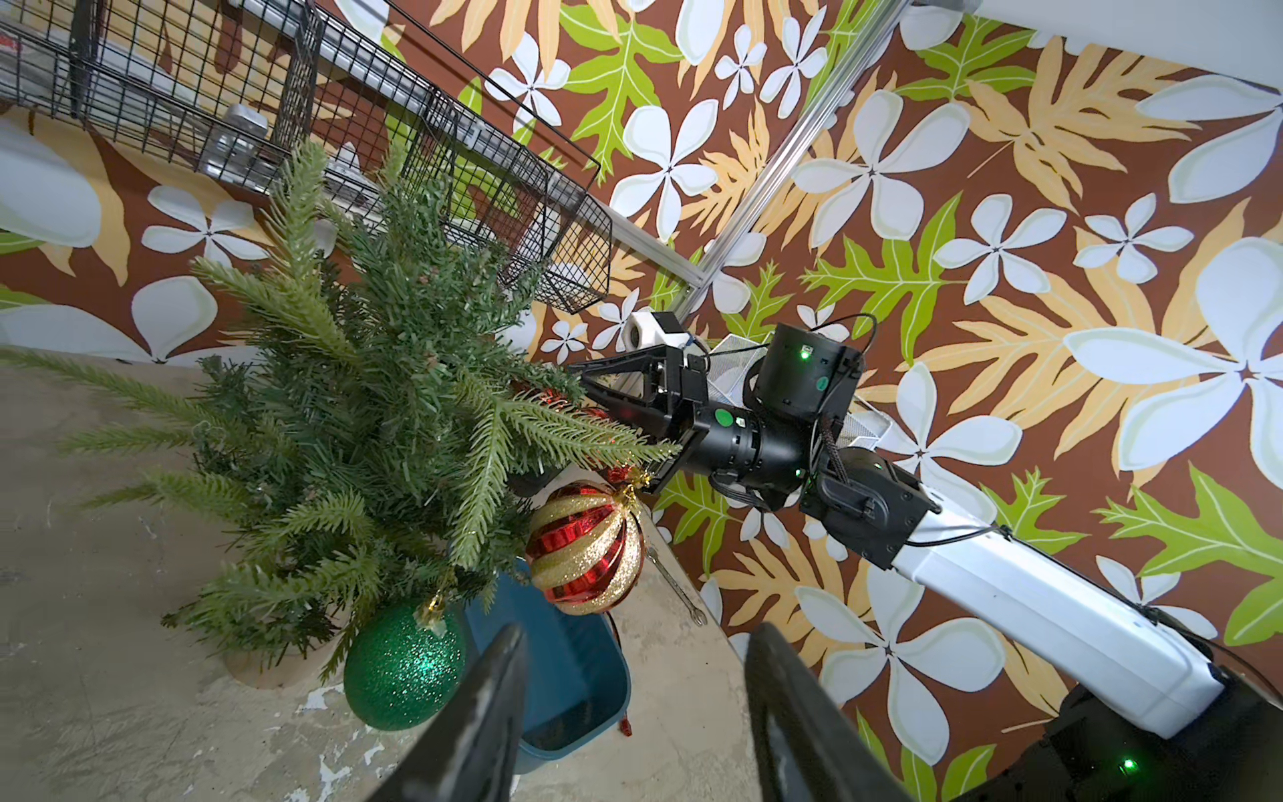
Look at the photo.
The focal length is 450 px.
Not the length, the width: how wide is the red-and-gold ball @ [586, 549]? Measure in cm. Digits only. 6.7
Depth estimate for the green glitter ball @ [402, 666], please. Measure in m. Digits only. 0.216
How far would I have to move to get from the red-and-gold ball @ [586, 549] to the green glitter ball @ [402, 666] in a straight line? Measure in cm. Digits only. 10.0
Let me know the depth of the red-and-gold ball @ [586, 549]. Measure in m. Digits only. 0.241
